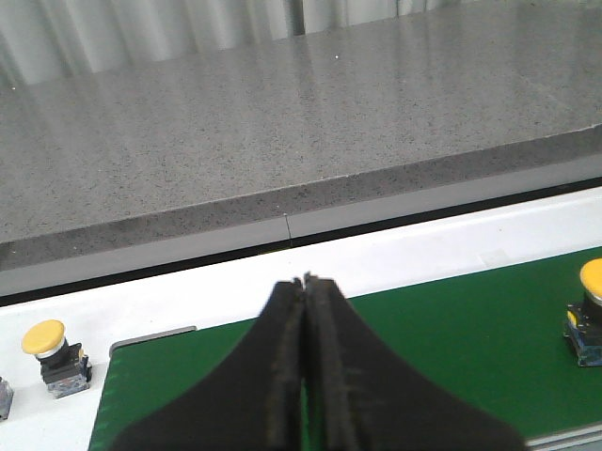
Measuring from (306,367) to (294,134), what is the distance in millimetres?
563

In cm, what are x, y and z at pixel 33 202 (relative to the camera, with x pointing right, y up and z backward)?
(-34.7, 0.3, -60.2)

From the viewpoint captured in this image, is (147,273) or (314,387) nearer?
(314,387)

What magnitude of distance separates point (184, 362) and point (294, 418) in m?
0.345

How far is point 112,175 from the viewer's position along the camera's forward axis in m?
0.633

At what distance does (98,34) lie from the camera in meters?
1.013

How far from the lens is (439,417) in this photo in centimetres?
6.3

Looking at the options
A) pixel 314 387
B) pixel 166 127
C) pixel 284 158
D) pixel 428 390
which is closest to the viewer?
pixel 428 390

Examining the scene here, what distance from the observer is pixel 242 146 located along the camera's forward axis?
0.646m

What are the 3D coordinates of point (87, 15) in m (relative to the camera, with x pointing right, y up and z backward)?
(-0.454, 0.402, -0.988)

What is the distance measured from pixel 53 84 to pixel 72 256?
2.088 ft

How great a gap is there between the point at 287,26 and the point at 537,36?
0.520 metres

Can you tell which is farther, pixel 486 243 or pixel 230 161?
pixel 230 161

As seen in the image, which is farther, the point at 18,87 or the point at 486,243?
the point at 18,87

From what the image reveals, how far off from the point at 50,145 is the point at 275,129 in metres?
0.375

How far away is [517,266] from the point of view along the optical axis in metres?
0.421

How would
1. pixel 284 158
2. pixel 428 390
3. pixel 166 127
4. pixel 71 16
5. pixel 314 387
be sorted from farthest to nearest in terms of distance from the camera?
1. pixel 71 16
2. pixel 166 127
3. pixel 284 158
4. pixel 314 387
5. pixel 428 390

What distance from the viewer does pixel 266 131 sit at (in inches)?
26.65

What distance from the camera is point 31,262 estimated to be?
0.559m

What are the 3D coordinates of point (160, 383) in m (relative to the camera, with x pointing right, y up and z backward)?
(-0.116, -0.147, -0.380)

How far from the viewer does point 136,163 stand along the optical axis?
2.127 feet

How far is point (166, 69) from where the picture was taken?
39.43 inches

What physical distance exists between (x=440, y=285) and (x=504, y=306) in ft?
0.179
